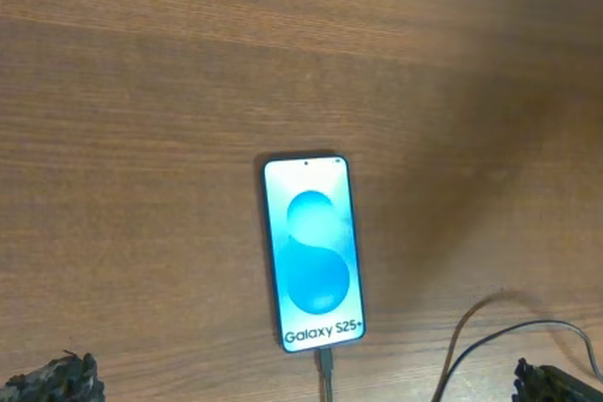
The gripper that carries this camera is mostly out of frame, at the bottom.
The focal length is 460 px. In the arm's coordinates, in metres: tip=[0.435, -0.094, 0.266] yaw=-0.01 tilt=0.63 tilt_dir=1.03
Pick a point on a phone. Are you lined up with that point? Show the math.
Phone: at (306, 181)
Where the gripper would land if lowered straight down: (191, 291)
Error right in the picture ≈ 0.089 m
Error up in the picture ≈ 0.091 m
Picture right, in the arm's axes = (cos(yaw), sin(yaw)) = (cos(-0.01), sin(-0.01)) = (1.000, -0.010)
Picture up, in the arm's axes = (-sin(yaw), cos(yaw)) = (0.010, 1.000)
Move = error right × picture right + error up × picture up = 0.089 × (1.000, -0.010) + 0.091 × (0.010, 1.000) = (0.090, 0.090) m
New position = tip + move = (0.435, -0.094) + (0.090, 0.090) = (0.525, -0.004) m
Length of the move = √(0.090² + 0.090²) = 0.127 m
Lined up (within 0.02 m)? 0.127 ≥ 0.02, so no
